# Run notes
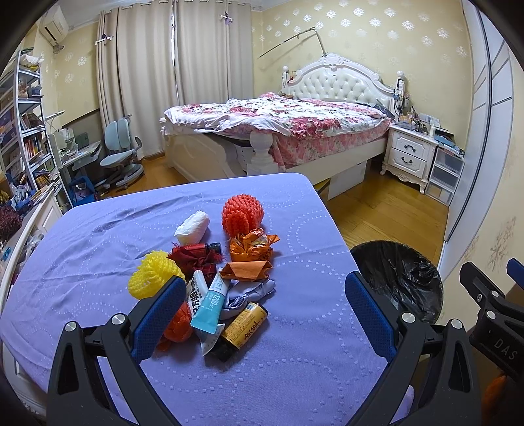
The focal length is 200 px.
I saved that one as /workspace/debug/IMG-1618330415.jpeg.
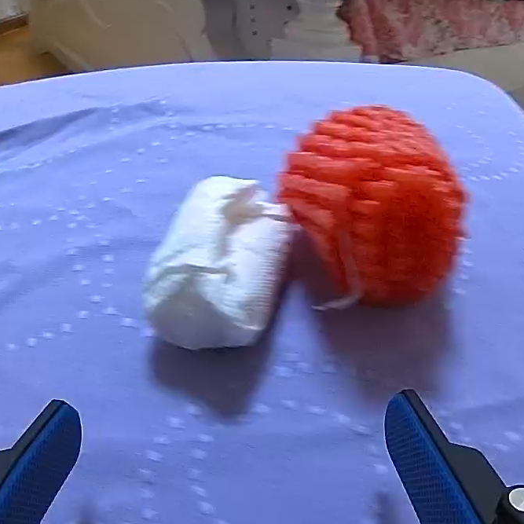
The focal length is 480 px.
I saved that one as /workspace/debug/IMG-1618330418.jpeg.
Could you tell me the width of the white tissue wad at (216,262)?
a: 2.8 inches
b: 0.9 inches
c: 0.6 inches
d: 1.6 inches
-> d
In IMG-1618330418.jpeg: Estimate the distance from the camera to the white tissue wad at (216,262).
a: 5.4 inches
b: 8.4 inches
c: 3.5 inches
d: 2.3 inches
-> a
